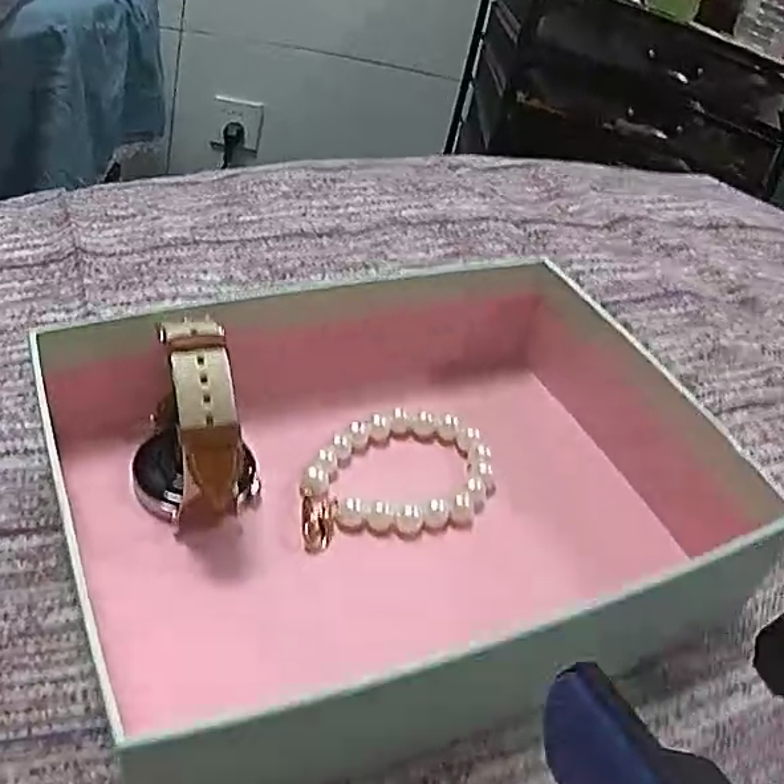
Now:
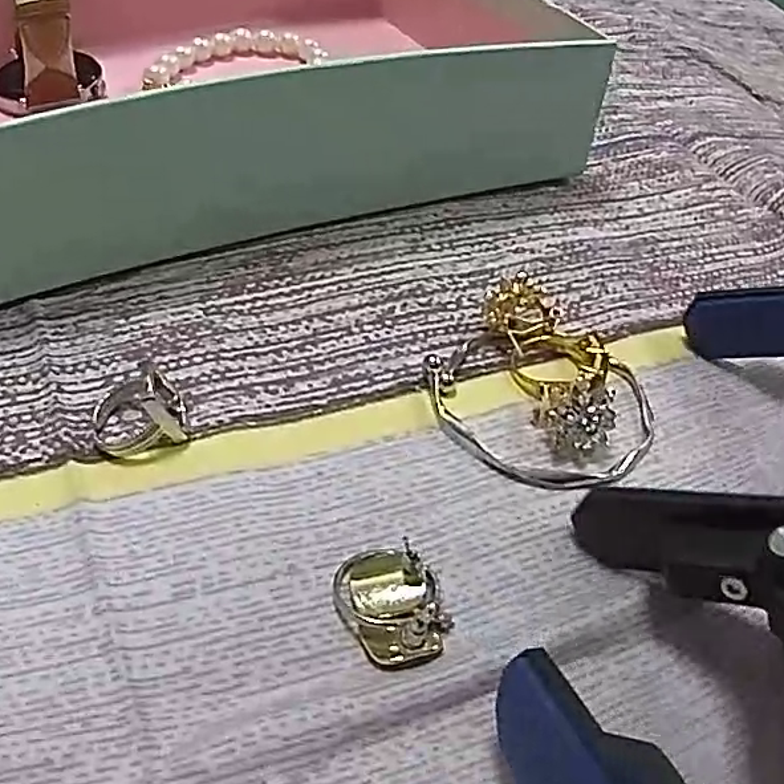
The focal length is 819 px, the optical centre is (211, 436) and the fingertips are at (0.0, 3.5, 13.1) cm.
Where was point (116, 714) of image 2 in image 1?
out of view
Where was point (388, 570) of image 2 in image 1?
out of view
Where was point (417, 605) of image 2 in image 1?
out of view
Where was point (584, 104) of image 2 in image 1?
[758, 574]
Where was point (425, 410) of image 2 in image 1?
out of view
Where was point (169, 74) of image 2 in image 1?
[327, 477]
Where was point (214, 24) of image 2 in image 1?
[368, 390]
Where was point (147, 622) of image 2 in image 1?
out of view
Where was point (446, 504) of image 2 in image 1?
out of view
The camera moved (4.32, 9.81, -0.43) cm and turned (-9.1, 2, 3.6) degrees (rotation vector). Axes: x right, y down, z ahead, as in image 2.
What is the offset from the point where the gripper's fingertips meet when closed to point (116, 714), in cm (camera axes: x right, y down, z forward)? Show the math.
Match in image 1: out of view, so can't triangulate
Depth by eye ≈ 12.8 cm
Right of the camera ≈ -1.6 cm
Down from the camera ≈ 4.5 cm
Offset = (right, down, depth) - fingertips = (-1.6, 4.5, 12.8) - (0.0, 3.5, 13.1) = (-1.6, 1.0, -0.3) cm
Between the fingers? yes
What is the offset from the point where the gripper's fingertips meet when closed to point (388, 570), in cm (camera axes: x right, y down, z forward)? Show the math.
Match in image 1: out of view, so can't triangulate
Depth by eye ≈ 14.6 cm
Right of the camera = (x - centre x) · depth / focal length = (388 - 211) · 14.6 / 819 = 3.2 cm
Down from the camera = (y - centre y) · depth / focal length = (570 - 436) · 14.6 / 819 = 2.4 cm
Offset = (right, down, depth) - fingertips = (3.2, 2.4, 14.6) - (0.0, 3.5, 13.1) = (3.2, -1.1, 1.5) cm
Between the fingers? no
